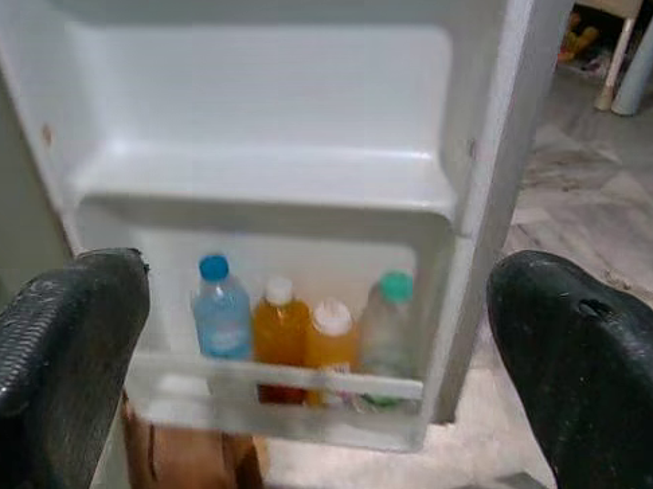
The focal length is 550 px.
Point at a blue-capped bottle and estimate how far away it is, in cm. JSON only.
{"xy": [219, 308], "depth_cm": 55.4}
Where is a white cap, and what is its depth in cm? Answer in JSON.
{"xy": [333, 320], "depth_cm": 55.2}
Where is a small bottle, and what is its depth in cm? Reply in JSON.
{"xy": [282, 317], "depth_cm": 55.4}
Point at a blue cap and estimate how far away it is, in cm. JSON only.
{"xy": [214, 266], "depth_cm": 54.2}
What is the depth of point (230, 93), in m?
0.45
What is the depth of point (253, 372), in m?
0.58
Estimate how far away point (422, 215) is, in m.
0.50
